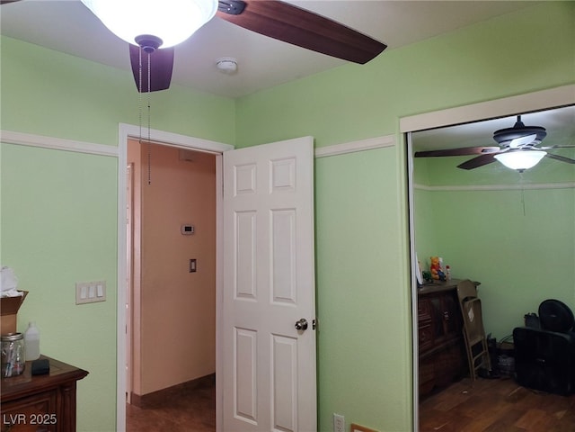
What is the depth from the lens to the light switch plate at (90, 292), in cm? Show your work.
Edges: (75, 292), (106, 292)
Real span parallel to the image plane ~ 16.5 cm
Apparent span = 106 - 75 = 31 px
Focal length ~ 440 px
Depth = focal length * real span / apparent span = 440 * 16.5 / 31 = 234.2 cm
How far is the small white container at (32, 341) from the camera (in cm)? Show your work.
Edges: (31, 322), (31, 361)
Real span parallel to the image plane ~ 17.8 cm
Apparent span = 361 - 322 = 39 px
Depth = focal length * real span / apparent span = 440 * 17.8 / 39 = 200.8 cm
